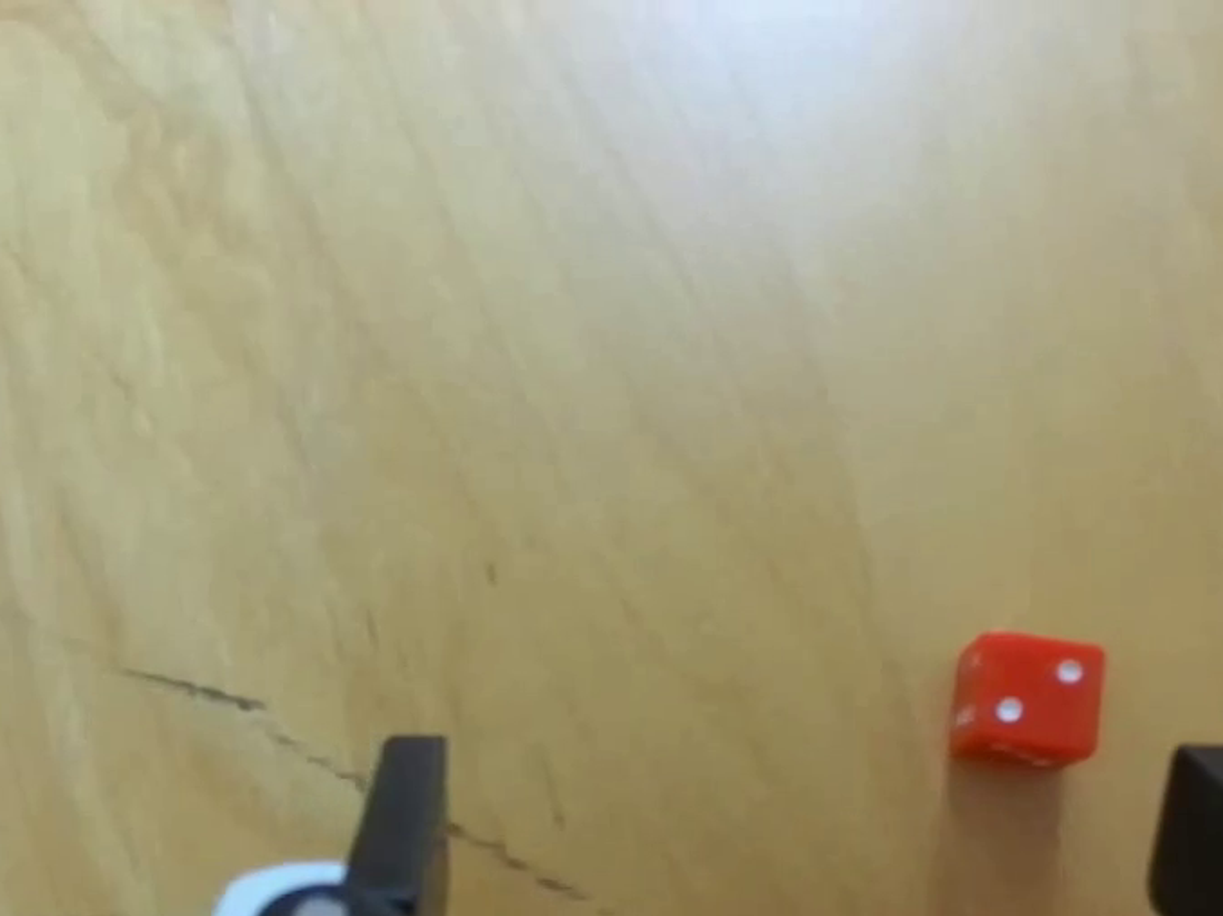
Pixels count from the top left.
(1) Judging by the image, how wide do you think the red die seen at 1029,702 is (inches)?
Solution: ~0.7 inches.
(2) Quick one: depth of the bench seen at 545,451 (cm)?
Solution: ~19.6 centimetres.
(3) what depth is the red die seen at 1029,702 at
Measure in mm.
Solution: ~170 millimetres.
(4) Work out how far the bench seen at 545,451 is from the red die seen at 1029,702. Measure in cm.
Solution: ~7.6 centimetres.
